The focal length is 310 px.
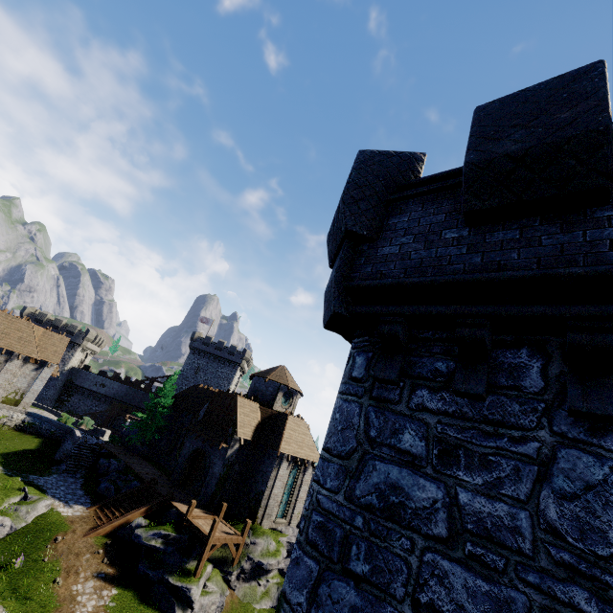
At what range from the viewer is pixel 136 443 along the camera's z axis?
111 ft

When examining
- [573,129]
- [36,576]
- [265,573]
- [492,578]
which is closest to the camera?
[492,578]

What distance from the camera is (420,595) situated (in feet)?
9.55

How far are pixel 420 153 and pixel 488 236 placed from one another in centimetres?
275

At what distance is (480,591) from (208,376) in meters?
58.3

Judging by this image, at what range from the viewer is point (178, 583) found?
18484 millimetres

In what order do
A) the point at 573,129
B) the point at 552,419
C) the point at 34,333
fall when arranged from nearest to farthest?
the point at 552,419 < the point at 573,129 < the point at 34,333

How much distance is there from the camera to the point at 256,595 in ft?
68.9

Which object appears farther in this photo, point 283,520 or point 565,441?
point 283,520

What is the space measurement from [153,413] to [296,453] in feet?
63.2

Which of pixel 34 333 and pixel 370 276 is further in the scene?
pixel 34 333

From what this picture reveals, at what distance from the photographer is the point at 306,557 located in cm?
365

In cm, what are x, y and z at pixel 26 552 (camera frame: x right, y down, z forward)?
(-1624, 1424, 1777)

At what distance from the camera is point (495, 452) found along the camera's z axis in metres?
3.12

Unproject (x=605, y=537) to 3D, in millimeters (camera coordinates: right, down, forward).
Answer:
(2392, 1848, 2449)

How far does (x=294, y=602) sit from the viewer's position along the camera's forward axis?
11.5 ft

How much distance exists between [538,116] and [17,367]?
44.0 meters

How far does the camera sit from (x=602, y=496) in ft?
8.41

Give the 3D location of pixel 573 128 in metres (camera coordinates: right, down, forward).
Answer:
(2.86, -1.91, 3.29)

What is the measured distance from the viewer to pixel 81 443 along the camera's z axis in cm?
3077

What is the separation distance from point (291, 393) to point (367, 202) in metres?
30.9

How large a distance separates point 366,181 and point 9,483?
103 feet

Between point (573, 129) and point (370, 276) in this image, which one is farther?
point (370, 276)
